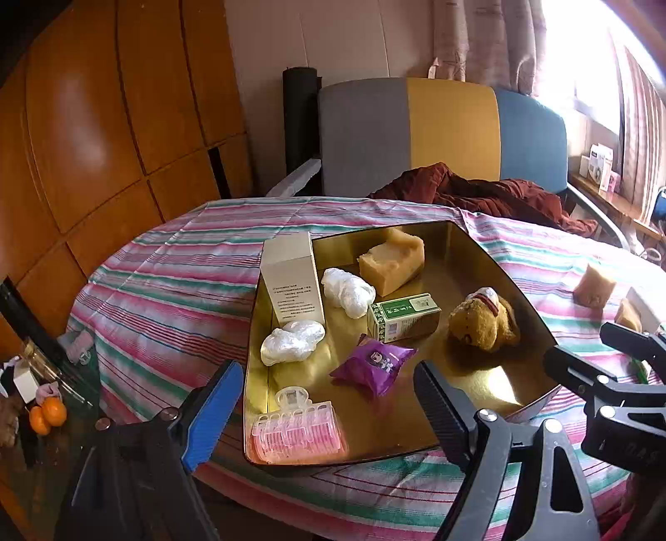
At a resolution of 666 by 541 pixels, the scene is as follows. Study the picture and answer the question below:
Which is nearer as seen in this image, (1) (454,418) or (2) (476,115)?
(1) (454,418)

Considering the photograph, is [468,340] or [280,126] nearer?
[468,340]

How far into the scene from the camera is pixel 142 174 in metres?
0.663

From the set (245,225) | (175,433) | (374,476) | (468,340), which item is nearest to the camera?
(175,433)

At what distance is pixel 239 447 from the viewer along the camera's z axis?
0.633ft

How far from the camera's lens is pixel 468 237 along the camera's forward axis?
30.0 cm

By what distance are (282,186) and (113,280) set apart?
1.887ft

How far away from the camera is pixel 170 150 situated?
75.1 centimetres

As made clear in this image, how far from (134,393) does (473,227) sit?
24.57 inches

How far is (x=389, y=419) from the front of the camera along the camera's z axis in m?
0.198

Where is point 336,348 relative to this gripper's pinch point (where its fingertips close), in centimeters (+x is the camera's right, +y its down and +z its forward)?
(1.0, 2.6, 13.5)

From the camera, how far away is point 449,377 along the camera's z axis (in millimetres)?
218

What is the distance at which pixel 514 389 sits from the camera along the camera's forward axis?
0.189 metres

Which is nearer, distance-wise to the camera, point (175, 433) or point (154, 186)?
point (175, 433)

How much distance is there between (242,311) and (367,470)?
249 millimetres

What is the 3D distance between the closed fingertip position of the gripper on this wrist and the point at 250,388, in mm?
98

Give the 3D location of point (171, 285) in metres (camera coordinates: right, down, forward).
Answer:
(-0.284, -0.010, 0.408)

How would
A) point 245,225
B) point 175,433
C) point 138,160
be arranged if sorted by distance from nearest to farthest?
point 175,433, point 245,225, point 138,160

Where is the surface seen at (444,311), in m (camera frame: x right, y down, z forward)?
(0.139, 0.024, 0.280)

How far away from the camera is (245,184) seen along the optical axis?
1264 mm

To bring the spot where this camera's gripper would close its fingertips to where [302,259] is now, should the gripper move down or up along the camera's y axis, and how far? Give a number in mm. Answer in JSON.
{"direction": "up", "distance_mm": 63}

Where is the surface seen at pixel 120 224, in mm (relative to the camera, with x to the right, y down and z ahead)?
(-673, -217, 614)

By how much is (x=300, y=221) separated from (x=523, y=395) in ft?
1.559

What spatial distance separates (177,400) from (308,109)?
1191 mm

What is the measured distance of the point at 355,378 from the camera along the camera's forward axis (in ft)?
0.692

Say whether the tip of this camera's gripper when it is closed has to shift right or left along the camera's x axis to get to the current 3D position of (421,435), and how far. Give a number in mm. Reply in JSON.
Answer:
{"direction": "right", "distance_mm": 80}

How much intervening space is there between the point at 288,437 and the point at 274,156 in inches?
57.66
